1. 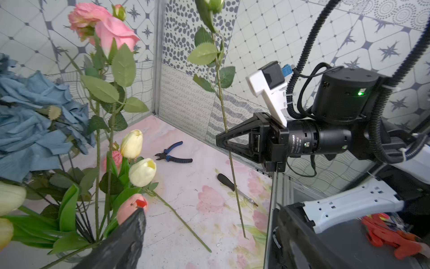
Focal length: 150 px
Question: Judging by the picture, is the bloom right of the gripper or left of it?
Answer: left

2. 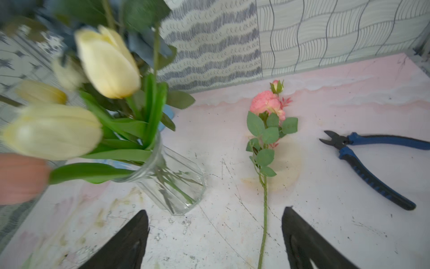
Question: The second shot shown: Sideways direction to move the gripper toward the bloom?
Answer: left

